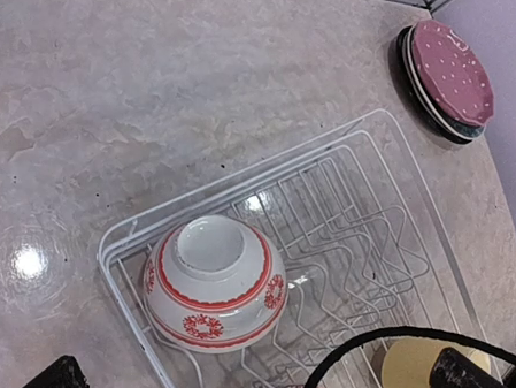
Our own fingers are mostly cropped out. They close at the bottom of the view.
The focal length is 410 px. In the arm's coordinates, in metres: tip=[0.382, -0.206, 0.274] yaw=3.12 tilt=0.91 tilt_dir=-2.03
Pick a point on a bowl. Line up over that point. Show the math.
Bowl: pixel (213, 274)
Going straight down, the gripper lands at: (106, 334)
Gap right in the picture ≈ 0.050 m
Gap up in the picture ≈ 0.044 m
Picture right, in the arm's axes = (cos(yaw), sin(yaw)) = (cos(3.12), sin(3.12)) = (-1.000, 0.022)
Picture up, in the arm's axes = (-sin(yaw), cos(yaw)) = (-0.022, -1.000)
Move = gap right × picture right + gap up × picture up = 0.050 × (-1.000, 0.022) + 0.044 × (-0.022, -1.000) = (-0.051, -0.043) m
New position = tip + move = (0.382, -0.206) + (-0.051, -0.043) = (0.331, -0.249) m
Distance to move = √((-0.051)² + (-0.043)²) = 0.067 m
Lined up before the move (within 0.02 m)? 0.067 ≥ 0.02, so no
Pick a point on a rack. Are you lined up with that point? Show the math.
Rack: pixel (344, 203)
Going straight down, the gripper lands at: (106, 334)
Gap right in the picture ≈ 0.265 m
Gap up in the picture ≈ 0.147 m
Picture right, in the arm's axes = (cos(yaw), sin(yaw)) = (cos(3.12), sin(3.12)) = (-1.000, 0.022)
Picture up, in the arm's axes = (-sin(yaw), cos(yaw)) = (-0.022, -1.000)
Move = gap right × picture right + gap up × picture up = 0.265 × (-1.000, 0.022) + 0.147 × (-0.022, -1.000) = (-0.268, -0.141) m
New position = tip + move = (0.382, -0.206) + (-0.268, -0.141) = (0.114, -0.347) m
Distance to move = √((-0.268)² + (-0.141)²) = 0.303 m
Lined up (within 0.02 m)? 0.303 ≥ 0.02, so no
